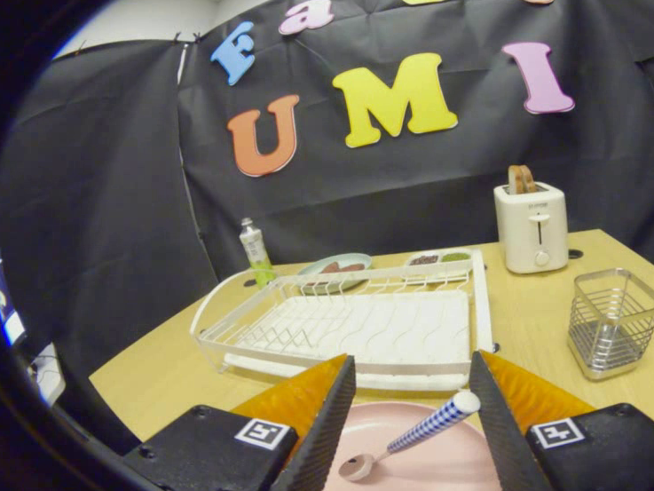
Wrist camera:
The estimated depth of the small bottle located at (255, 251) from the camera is 70.9 centimeters.
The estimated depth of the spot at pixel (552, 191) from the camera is 38.5 centimeters.
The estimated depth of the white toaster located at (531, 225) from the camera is 38.6 centimeters.
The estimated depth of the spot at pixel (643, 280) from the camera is 23.6 centimeters.
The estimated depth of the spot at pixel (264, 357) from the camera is 30.8 centimeters.
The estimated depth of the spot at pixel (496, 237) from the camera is 70.7 centimeters.
